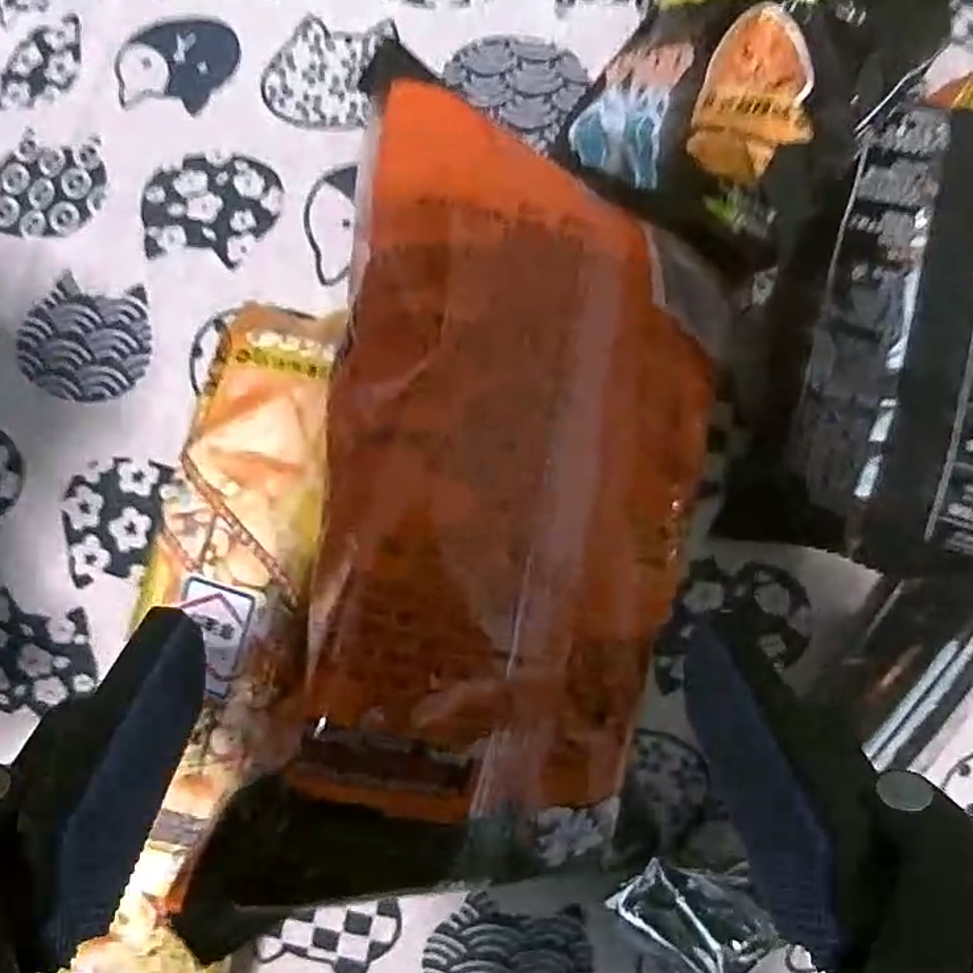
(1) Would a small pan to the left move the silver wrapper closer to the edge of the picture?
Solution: yes
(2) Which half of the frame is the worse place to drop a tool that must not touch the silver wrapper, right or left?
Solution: right
